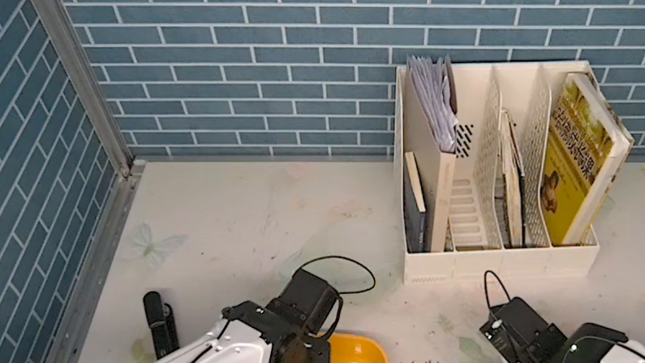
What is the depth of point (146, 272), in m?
1.063
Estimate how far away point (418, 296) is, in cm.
103.0
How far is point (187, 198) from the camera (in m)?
1.171
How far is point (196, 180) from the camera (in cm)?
121.3
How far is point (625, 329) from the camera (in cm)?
99.2
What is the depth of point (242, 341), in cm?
60.1
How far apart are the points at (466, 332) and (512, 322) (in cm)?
31.8
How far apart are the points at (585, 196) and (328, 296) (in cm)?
46.6
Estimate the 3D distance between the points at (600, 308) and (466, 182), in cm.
35.0
